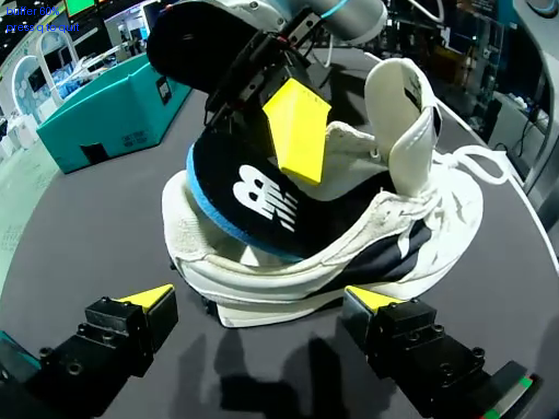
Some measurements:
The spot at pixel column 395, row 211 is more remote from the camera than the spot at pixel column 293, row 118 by 2 centimetres.
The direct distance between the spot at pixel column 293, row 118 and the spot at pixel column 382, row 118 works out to 6 centimetres.
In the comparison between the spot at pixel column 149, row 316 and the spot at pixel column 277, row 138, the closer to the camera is the spot at pixel column 149, row 316.
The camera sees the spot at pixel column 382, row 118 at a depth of 12 centimetres.
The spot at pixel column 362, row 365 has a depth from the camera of 14 centimetres.
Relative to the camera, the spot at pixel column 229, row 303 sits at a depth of 14 centimetres.
